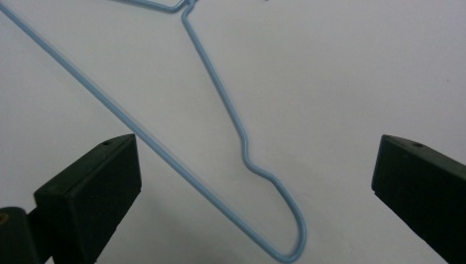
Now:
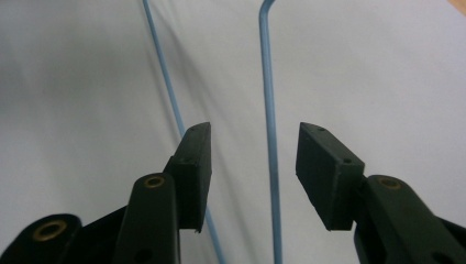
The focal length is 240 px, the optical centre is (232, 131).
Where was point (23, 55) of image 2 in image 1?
out of view
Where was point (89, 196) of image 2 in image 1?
[32, 158]
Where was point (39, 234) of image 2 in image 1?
on the gripper
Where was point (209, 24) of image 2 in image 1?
out of view
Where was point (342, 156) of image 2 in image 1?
on the gripper
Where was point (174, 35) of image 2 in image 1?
out of view
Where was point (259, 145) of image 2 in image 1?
[194, 69]
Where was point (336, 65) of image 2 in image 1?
out of view
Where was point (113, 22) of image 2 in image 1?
out of view
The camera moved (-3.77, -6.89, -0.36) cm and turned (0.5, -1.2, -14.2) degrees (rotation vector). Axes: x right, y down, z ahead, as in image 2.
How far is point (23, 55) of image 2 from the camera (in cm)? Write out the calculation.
Same point in image 1: out of view, so can't triangulate
Estimated depth ≈ 22.7 cm
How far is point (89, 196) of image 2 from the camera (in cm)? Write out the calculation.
Same point in image 1: (32, 158)
Lens distortion: small
With the camera's turn undone = (32, 158) rotated by (-0.5, 1.2, 14.2) degrees = (40, 111)
Disparity in y = 111 - 196 = -85 px
Pixels from centre = 111 - 131 = -20 px
Depth = (focal length × move down - pixels from centre × move ahead) / disparity = (240 × (-6.89) - (-20) × (-0.36)) / (-85) = (-1653.6 - 7.2) / (-85) = -1660.8 / (-85) = 19.5 cm
